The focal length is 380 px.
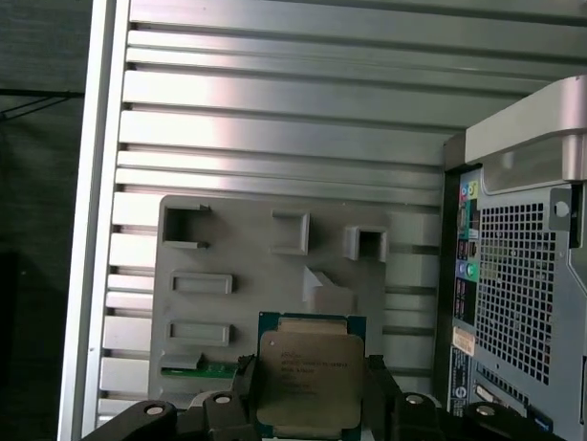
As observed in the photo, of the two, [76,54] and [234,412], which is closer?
[234,412]

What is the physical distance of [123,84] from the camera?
368mm

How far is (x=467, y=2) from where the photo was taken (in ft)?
1.25

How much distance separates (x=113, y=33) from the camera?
369 millimetres

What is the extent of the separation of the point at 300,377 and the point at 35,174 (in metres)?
1.34

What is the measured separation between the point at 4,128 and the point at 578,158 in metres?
1.49

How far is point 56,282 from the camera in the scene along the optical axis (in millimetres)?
1165

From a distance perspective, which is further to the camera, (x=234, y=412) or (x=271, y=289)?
(x=271, y=289)

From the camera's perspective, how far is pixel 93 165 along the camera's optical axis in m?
0.36

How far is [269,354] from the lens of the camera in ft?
0.50

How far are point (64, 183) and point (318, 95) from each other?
111.0 cm

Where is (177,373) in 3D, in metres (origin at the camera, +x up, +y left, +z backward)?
(-0.134, 0.102, -0.329)

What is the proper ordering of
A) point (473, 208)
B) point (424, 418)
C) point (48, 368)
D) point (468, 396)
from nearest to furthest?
point (424, 418) < point (473, 208) < point (468, 396) < point (48, 368)

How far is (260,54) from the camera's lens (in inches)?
14.61

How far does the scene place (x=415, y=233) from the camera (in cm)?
37.1

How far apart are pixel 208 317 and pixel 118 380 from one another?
109mm

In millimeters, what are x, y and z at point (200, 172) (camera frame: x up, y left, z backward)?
(46, 90, -367)

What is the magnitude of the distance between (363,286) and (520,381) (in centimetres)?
14.6

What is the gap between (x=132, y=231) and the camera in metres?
0.36

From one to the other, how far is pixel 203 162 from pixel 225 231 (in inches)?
2.82

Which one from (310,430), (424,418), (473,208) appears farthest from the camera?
(473,208)

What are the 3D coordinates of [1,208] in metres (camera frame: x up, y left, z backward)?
(0.039, 0.925, -1.173)

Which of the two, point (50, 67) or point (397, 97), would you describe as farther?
point (50, 67)
